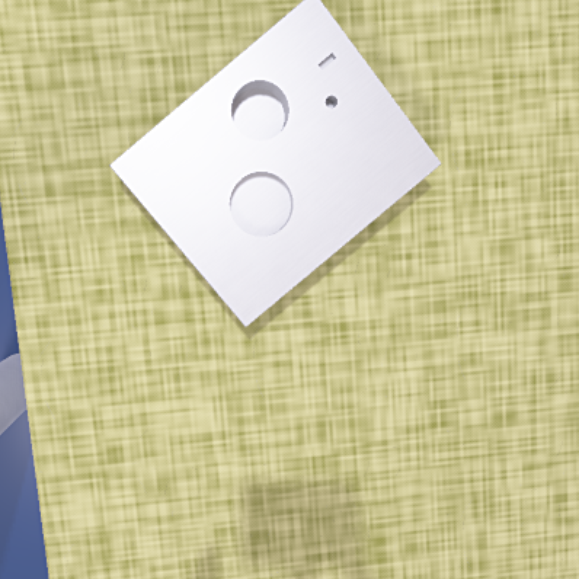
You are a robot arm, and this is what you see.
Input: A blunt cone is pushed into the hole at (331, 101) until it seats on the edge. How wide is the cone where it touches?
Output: 0.8 centimetres
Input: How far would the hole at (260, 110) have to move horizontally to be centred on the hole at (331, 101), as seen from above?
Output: 4.5 centimetres
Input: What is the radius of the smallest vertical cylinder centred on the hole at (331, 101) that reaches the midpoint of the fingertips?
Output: 16.6 centimetres
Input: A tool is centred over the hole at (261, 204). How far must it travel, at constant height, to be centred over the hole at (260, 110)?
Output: 5.7 centimetres
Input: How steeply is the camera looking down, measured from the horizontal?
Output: 80 degrees
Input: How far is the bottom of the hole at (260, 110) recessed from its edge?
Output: 2.0 centimetres
